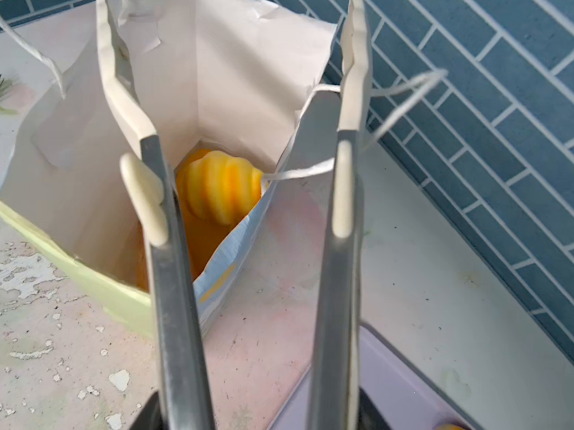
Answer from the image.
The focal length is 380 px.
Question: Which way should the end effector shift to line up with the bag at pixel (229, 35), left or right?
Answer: left

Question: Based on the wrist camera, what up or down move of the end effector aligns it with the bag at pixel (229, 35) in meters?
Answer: up by 0.059

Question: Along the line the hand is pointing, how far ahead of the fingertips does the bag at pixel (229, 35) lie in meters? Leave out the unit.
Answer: 0.248

